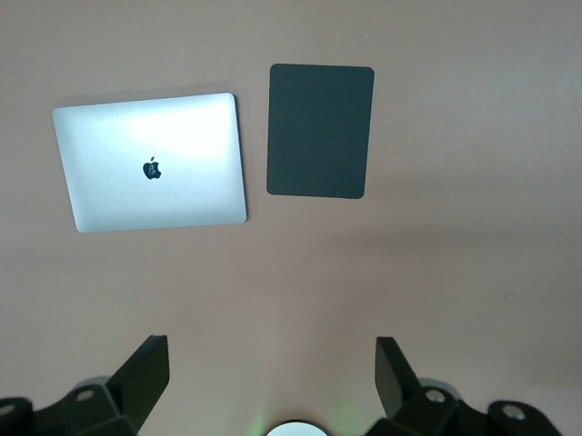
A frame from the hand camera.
How wide is the silver laptop, so I know how far to open the claw? Use a full sentence.
The silver laptop is approximately 8 inches in width.
how long the silver laptop is? Use a full sentence.
Lengthwise, the silver laptop comes in at around 12 inches.
Depth of the silver laptop from the viewer? Use a full sentence.
From the lens, the silver laptop is about 23 inches away.
